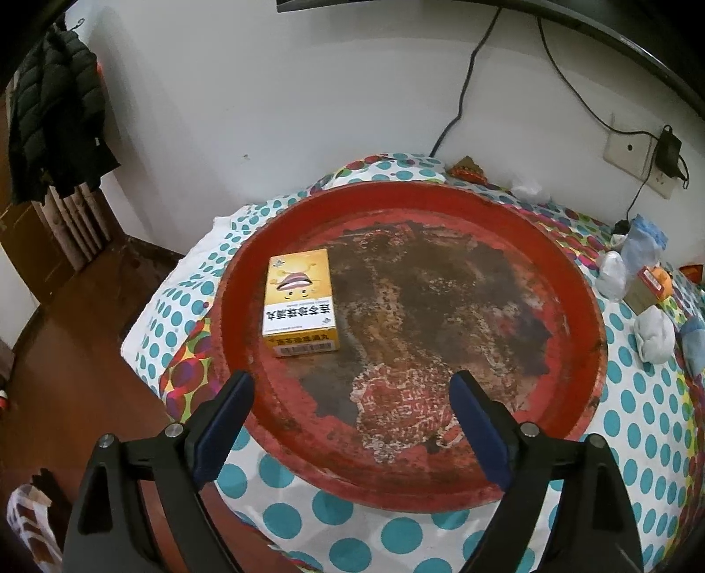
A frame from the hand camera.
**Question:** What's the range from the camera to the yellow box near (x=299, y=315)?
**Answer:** 0.184 metres

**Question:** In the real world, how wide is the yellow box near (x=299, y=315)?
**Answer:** 0.051 metres

